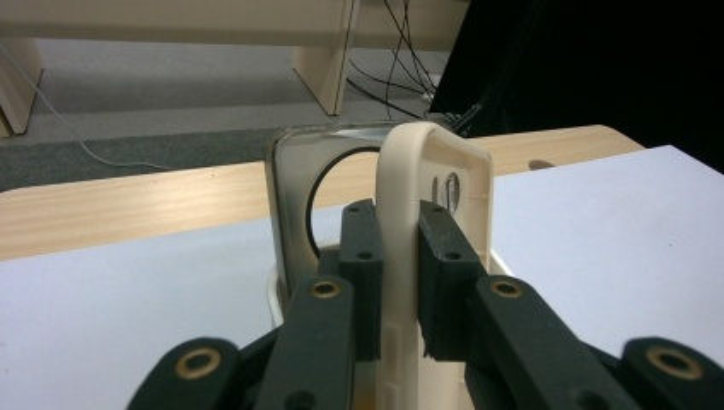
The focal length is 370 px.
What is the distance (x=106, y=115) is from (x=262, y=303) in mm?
1617

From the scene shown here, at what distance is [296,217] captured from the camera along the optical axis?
12.6 cm

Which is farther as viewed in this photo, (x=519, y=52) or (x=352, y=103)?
(x=352, y=103)

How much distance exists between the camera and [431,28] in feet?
5.264

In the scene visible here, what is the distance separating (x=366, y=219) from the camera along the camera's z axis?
0.100 metres

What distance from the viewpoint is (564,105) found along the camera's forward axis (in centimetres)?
125.2

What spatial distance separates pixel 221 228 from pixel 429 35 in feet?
5.269

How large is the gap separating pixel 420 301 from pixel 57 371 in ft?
0.648

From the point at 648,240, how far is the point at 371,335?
396 millimetres

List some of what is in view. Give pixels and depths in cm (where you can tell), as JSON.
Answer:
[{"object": "clear case", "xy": [294, 188]}, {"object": "cream phone case", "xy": [408, 255], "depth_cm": 9.5}]

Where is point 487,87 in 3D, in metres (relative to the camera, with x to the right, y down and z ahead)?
(0.481, -0.449, 1.413)

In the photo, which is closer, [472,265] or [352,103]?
[472,265]

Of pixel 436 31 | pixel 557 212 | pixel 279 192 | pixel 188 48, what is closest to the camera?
pixel 279 192

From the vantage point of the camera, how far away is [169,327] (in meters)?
0.209

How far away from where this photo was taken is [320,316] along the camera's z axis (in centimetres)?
6.3

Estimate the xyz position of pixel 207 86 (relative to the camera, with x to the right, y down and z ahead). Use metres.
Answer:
(-0.748, -0.578, 1.790)

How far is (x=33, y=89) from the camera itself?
147.3cm

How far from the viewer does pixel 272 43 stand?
1.445 metres
